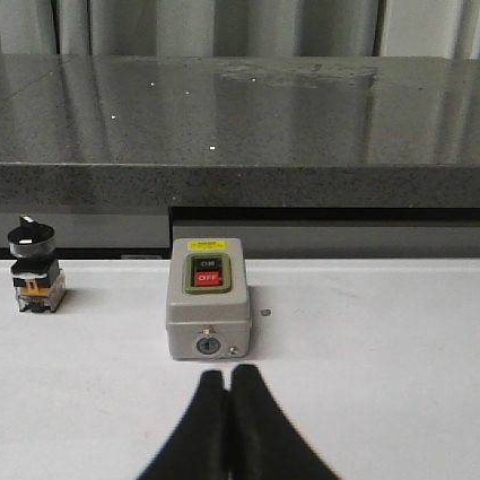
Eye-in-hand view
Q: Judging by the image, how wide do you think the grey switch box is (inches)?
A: 2.2 in
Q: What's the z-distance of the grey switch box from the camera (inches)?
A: 14.8 in
